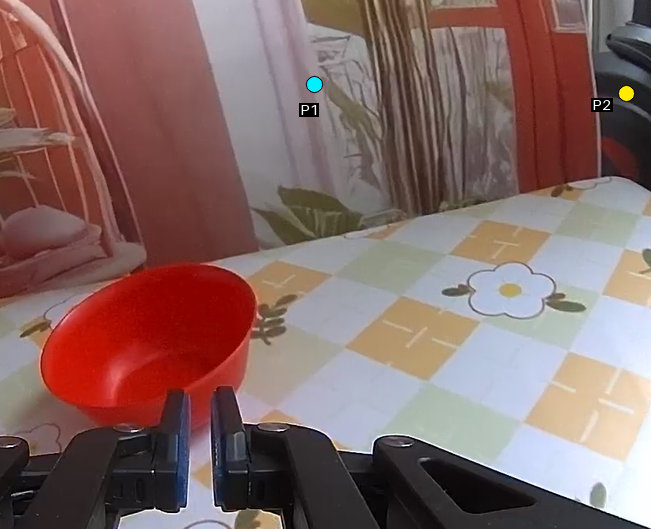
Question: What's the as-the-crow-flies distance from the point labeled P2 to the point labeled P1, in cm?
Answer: Around 40.1 cm

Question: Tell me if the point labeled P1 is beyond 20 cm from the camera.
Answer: Yes

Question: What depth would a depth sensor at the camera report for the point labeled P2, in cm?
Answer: Around 60.7 cm

